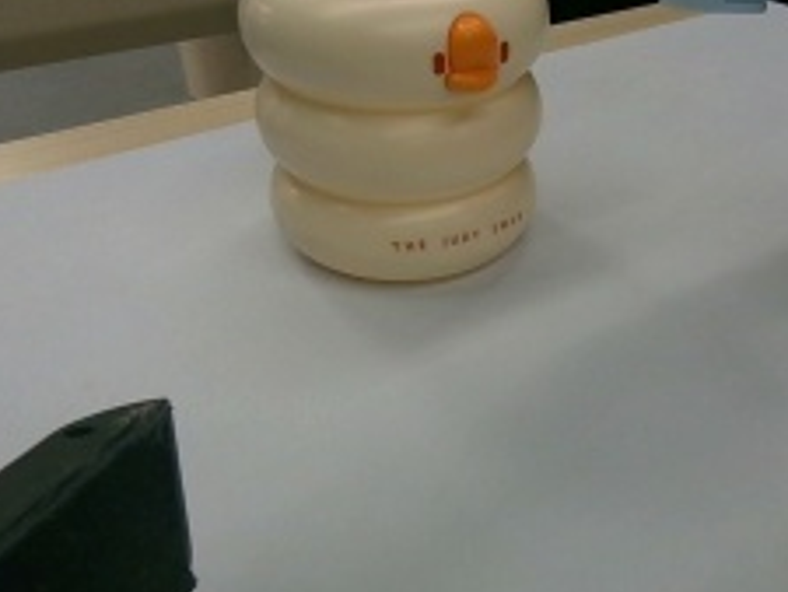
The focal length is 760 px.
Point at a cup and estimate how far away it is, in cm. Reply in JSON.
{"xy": [394, 33], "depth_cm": 22.4}
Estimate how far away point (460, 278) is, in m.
0.29
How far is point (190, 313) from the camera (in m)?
0.27
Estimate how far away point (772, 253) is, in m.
0.31
